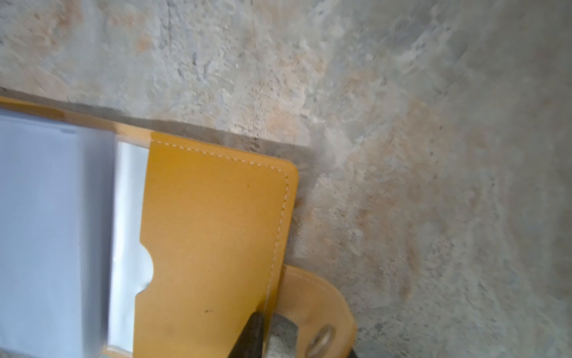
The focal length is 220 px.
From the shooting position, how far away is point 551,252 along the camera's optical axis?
0.262 feet

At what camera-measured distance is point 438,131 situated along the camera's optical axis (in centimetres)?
8.2

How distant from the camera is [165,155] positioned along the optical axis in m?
0.086

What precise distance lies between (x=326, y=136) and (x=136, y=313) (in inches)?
4.17

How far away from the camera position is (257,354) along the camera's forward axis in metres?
0.068

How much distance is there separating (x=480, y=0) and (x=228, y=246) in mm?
117

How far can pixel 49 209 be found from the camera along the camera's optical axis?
0.087m

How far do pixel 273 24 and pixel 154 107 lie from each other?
0.184ft

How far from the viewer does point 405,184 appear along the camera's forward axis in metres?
0.085

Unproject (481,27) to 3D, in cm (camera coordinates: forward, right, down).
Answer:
(7.8, 6.5, -4.7)

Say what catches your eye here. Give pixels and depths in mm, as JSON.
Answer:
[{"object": "cover pocket", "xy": [204, 241], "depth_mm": 87}]

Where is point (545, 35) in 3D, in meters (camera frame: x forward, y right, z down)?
(0.076, 0.084, -0.043)

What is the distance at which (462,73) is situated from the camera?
80 millimetres

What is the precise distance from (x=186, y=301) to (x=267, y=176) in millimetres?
60

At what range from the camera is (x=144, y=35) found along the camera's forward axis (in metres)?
0.093
